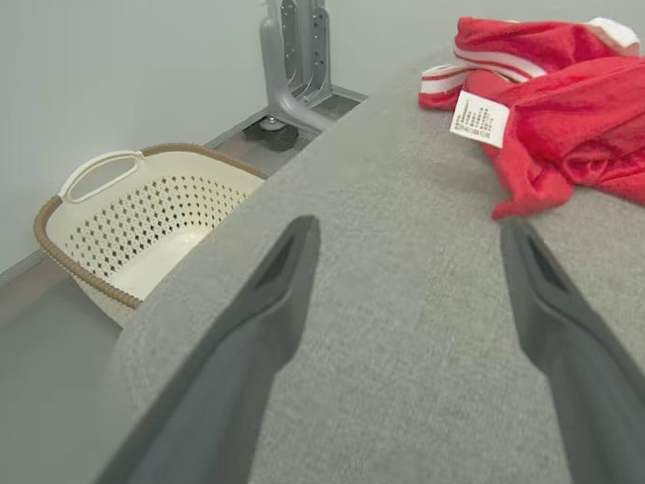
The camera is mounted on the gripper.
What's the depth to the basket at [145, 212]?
That's 714 mm.
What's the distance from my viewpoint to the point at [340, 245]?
I'd say 255 mm.
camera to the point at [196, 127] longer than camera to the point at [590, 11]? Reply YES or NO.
YES.
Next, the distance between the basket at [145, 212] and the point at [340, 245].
About 534 mm.
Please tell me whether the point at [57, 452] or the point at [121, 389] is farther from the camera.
The point at [57, 452] is the more distant one.
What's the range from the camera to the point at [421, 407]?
192 mm, roughly.
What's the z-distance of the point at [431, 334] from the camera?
Around 210 mm.
